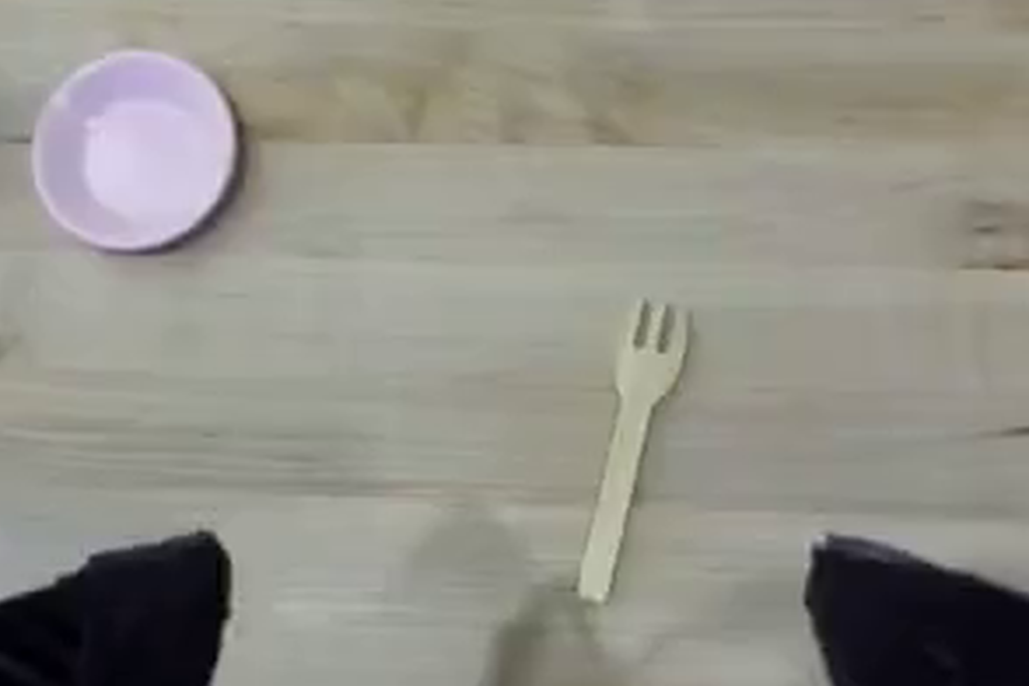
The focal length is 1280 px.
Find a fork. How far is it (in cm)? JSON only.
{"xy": [656, 337], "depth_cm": 46.7}
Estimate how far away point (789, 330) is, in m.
0.466
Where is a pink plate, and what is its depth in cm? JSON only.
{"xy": [134, 145], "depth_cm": 49.3}
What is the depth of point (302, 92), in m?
0.494
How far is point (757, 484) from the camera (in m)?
0.460
